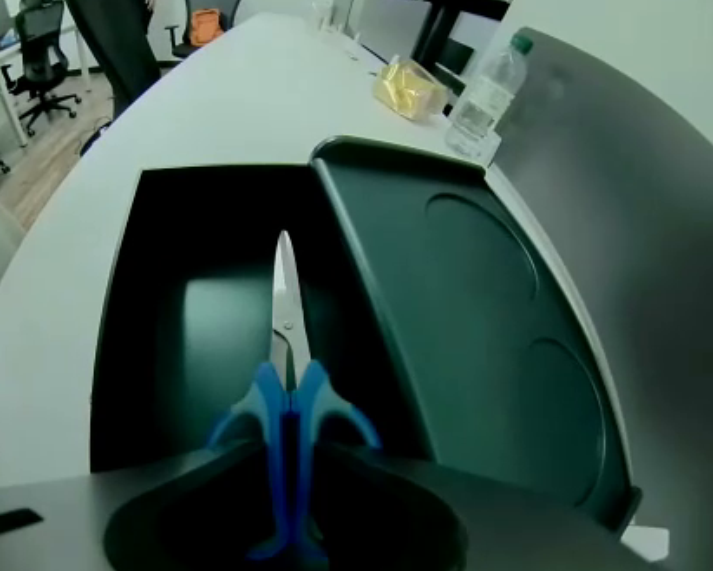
**Question:** Report the depth value at the lid at pixel x=476, y=330. In metres, please.
**Answer:** 0.113 m.

**Question:** Who's closer to the camera, the point at x=252, y=118 or the point at x=483, y=278?
**Answer:** The point at x=483, y=278.

**Question:** How far back from the lens is the point at x=84, y=301 in metres?
**Answer:** 0.110 m.

**Question:** If you measured from the camera, would the point at x=240, y=327 or the point at x=101, y=137 be closer?
**Answer:** The point at x=240, y=327.

